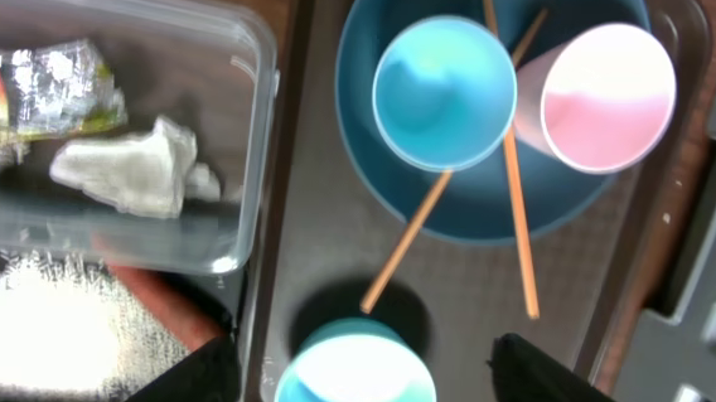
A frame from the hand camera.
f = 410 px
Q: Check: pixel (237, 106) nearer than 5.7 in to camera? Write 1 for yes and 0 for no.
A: 0
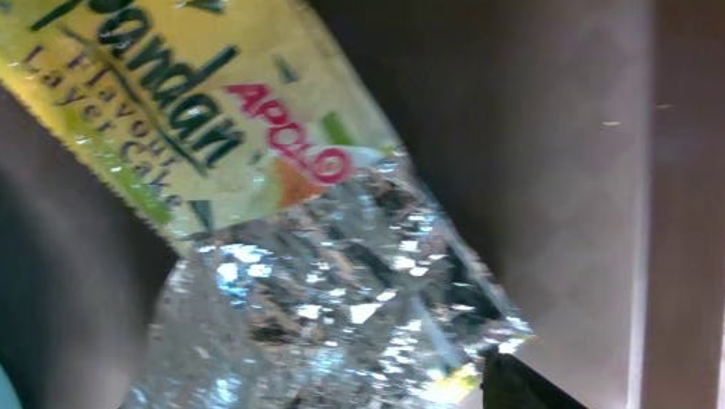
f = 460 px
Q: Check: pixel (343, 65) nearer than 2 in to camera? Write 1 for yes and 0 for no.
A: 0
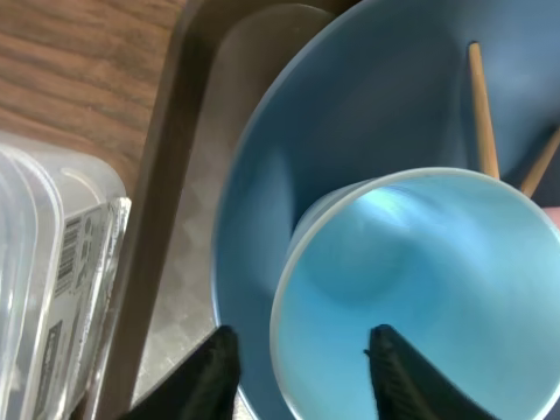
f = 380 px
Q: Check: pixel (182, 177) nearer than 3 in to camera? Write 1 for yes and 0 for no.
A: 0
